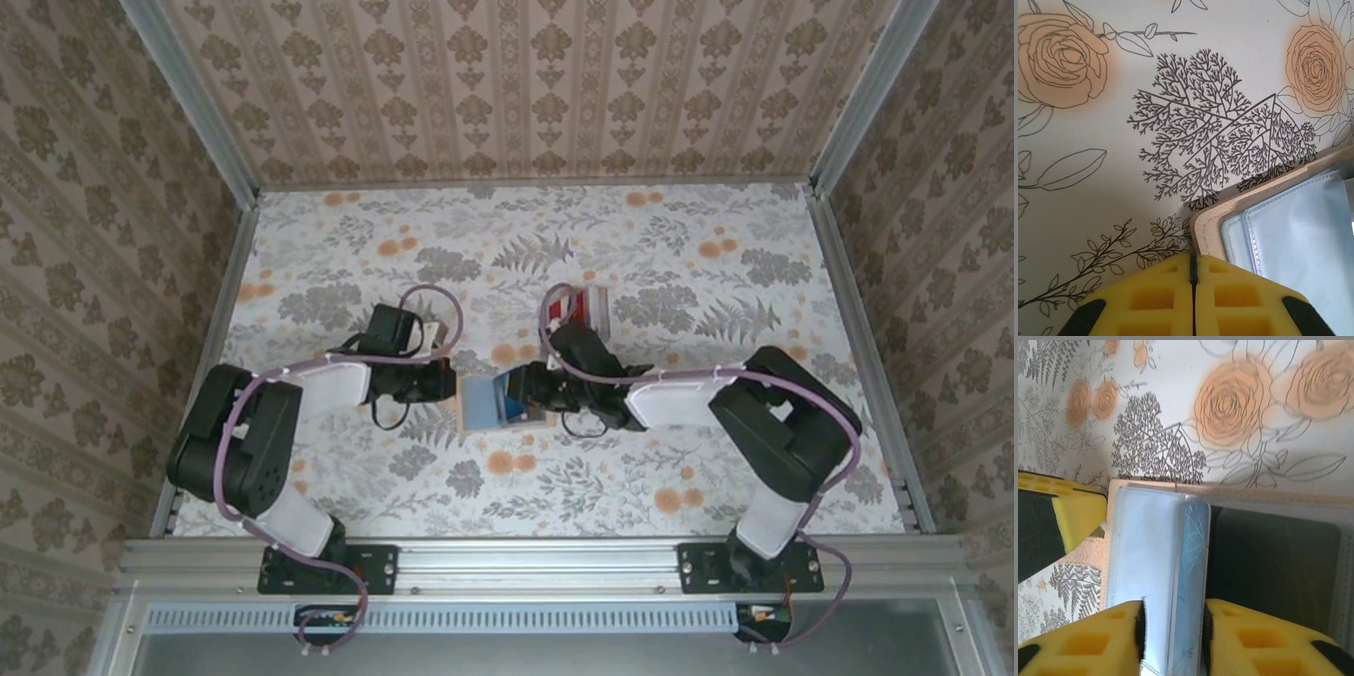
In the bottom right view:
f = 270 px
I need the actual distance from the blue card located at x=1190, y=565 to the open card holder located at x=1259, y=495, not the on-screen one. -> Estimated: 4.3cm.
At what distance from the camera does pixel x=1280, y=641 appear? -> It's about 6.8cm away.
What's the distance from my viewpoint to pixel x=1339, y=376? -> Somewhere near 9.8cm.
How far off is pixel x=1185, y=452 from whoever took this picture? -> About 14.3cm from the camera.
